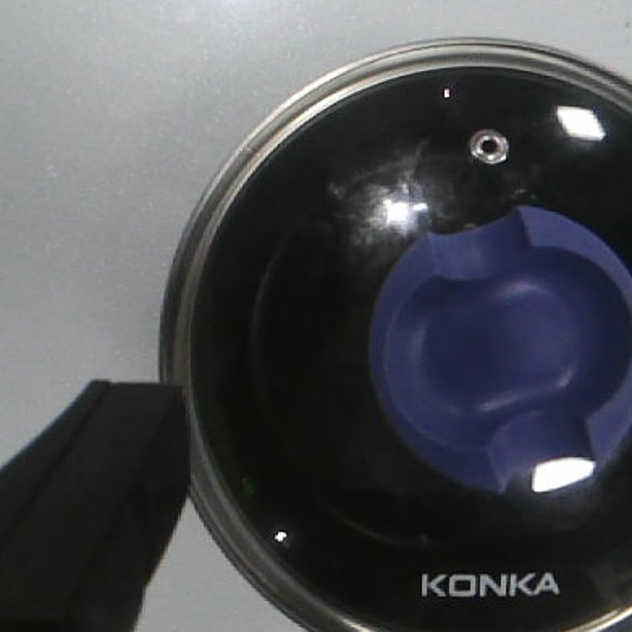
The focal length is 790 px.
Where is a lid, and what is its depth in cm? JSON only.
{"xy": [453, 277], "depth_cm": 17.0}
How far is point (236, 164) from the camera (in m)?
0.215
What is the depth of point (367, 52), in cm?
31.3
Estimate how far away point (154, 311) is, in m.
0.301
